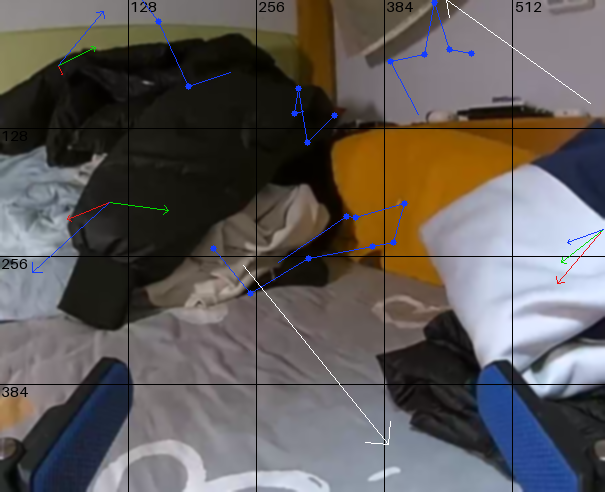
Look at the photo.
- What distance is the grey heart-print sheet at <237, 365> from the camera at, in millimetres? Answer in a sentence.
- Along the camera's viewing axis, the grey heart-print sheet at <237, 365> is 366 mm out.
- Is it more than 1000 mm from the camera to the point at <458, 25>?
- No
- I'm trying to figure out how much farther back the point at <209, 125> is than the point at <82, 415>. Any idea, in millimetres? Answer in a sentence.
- The difference in camera distance, the point at <209, 125> minus the point at <82, 415>, is 509 mm.
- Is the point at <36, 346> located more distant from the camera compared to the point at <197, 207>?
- No
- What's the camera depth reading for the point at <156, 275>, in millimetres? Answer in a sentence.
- The camera sees the point at <156, 275> at a depth of 496 mm.
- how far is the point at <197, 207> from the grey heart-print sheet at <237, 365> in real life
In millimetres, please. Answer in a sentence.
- Measured in 3D, the distance from the grey heart-print sheet at <237, 365> to the point at <197, 207> is 246 mm.
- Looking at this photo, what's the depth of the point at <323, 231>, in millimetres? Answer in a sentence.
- In this image, the depth of the point at <323, 231> is roughly 771 mm.
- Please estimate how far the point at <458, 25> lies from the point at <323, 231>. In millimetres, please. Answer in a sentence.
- The point at <458, 25> and the point at <323, 231> sit about 553 mm from each other.
